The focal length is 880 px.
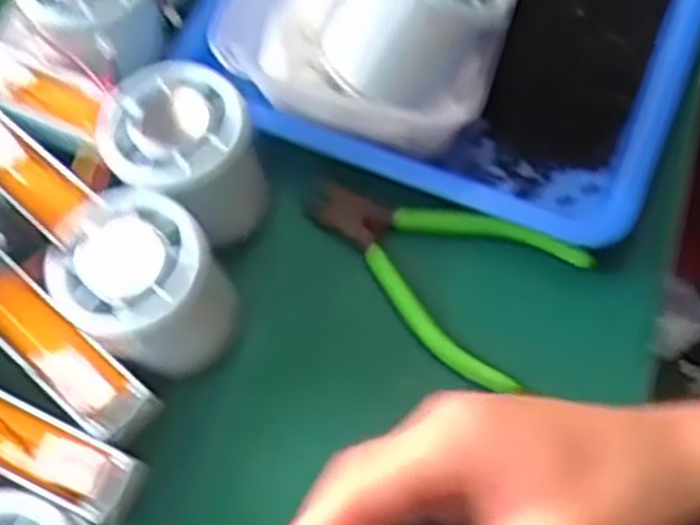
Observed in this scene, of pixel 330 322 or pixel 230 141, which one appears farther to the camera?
pixel 330 322

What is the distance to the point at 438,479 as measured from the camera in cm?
28.1

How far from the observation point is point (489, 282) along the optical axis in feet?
1.30

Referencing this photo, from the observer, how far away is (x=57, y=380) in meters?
0.34

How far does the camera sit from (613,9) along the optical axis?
0.42 metres

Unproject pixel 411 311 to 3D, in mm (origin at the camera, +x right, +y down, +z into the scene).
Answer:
(26, 21, 369)

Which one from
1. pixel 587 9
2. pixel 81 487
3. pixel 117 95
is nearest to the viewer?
pixel 81 487

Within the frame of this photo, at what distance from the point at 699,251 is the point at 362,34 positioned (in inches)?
28.48

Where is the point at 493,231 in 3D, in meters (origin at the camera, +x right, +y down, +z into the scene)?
(0.062, -0.013, 0.378)

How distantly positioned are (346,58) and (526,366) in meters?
0.17

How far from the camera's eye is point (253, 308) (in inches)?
15.29

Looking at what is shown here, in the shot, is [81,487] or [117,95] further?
[117,95]

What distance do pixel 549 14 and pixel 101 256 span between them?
0.777 feet

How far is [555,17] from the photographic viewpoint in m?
0.42

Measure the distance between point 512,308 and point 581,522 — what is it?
0.14 metres

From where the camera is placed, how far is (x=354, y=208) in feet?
1.27

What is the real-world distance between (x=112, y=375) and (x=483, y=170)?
0.603 ft

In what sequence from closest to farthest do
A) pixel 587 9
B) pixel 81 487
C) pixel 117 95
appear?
pixel 81 487, pixel 117 95, pixel 587 9

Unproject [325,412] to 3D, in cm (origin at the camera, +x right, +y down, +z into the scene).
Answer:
(-1.1, 6.6, 38.9)

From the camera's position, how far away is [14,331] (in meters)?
0.35

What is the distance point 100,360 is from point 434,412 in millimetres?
132

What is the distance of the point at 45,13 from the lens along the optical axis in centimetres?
38.2

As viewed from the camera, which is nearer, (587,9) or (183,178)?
(183,178)
